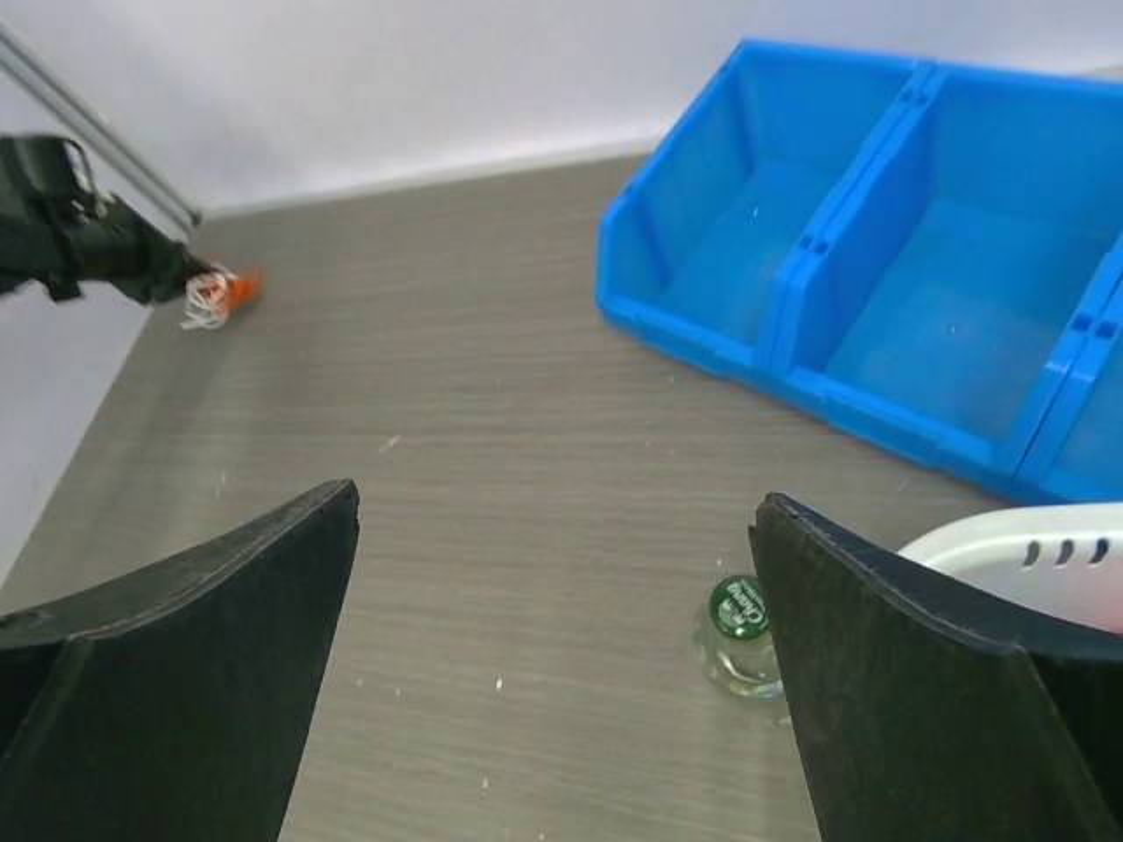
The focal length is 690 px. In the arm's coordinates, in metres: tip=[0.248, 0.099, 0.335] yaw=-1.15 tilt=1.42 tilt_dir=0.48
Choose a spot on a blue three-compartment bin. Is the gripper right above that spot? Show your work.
Blue three-compartment bin: pixel (874, 241)
Going straight down, the gripper lands at: (749, 708)
Offset right in the image ~ 0.130 m
Offset up in the image ~ 0.286 m
Image right, in the arm's axes = (cos(yaw), sin(yaw)) = (cos(-1.15), sin(-1.15)) = (0.408, -0.913)
Image up, in the arm's axes = (-sin(yaw), cos(yaw)) = (0.913, 0.408)
Move = offset right * image right + offset up * image up = 0.130 * (0.408, -0.913) + 0.286 * (0.913, 0.408) = (0.314, -0.002) m
New position = tip + move = (0.248, 0.099) + (0.314, -0.002) = (0.562, 0.097) m
Length of the move = sqrt(0.314**2 + (-0.002)**2) = 0.314 m
Lined up (within 0.02 m)? 0.314 >= 0.02, so no
